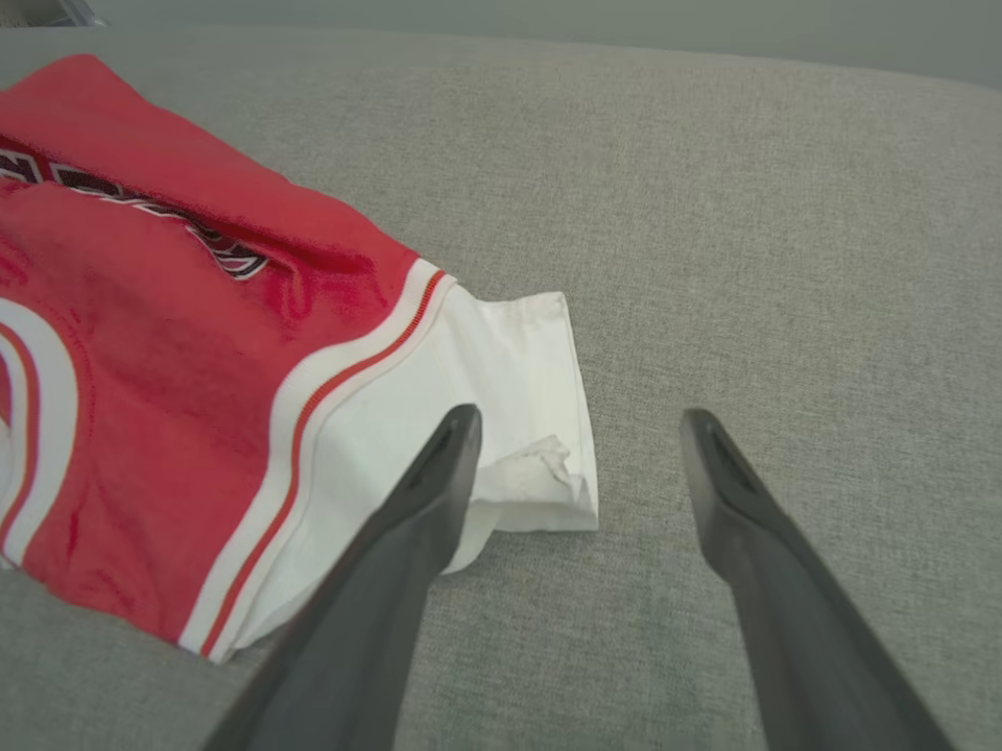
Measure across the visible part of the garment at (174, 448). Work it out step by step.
Actual span ≈ 16.5 cm
Opposite edges: (94, 607), (306, 190)
Span in the image = √((306 - 94)² + (607 - 190)²) = 468 px
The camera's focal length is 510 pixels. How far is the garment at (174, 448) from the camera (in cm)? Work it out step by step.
Distance = focal length × actual span / span in the image = 510 × 16.5 / 468 = 18.0 cm
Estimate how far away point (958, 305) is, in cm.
20.9
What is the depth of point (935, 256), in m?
0.223
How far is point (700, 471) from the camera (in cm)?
9.1
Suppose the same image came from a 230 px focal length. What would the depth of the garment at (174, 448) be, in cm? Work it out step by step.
Distance = focal length × actual span / span in the image = 230 × 16.5 / 468 = 8.1 cm
